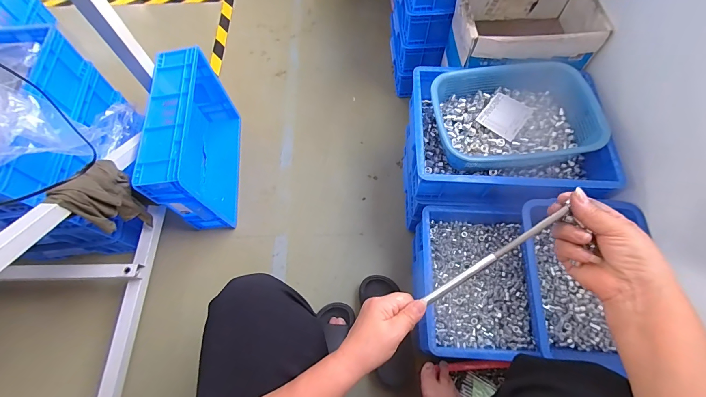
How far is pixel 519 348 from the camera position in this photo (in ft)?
2.049

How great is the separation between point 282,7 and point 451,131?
99.0 centimetres

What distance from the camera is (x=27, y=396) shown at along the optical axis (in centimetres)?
74.9

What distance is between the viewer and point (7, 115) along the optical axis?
0.541 m

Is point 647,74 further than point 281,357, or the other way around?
point 647,74

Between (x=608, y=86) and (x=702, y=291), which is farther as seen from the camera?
(x=608, y=86)

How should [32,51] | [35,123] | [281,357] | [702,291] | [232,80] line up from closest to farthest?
[281,357] < [702,291] < [35,123] < [32,51] < [232,80]

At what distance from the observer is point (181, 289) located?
0.827 meters

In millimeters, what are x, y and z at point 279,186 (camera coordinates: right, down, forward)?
(-226, -36, 987)

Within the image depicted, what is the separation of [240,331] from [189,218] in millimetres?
494

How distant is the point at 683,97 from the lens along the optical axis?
0.540 metres

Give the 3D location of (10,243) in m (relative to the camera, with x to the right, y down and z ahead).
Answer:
(-0.488, 0.064, 0.458)

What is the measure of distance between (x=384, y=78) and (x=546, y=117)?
62.1 centimetres

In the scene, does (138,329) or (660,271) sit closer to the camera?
(660,271)

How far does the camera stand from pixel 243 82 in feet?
3.665

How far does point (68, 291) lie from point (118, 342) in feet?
0.980

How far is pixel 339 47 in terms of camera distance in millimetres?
1270

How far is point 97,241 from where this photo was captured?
0.809m

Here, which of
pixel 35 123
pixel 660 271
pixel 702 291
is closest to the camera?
pixel 660 271

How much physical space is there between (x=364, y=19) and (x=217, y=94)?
72.2 centimetres

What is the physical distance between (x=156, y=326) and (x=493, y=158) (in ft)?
2.844

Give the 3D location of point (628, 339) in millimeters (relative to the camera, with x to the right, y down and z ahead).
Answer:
(257, 132, 300)

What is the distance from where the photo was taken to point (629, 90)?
637 mm
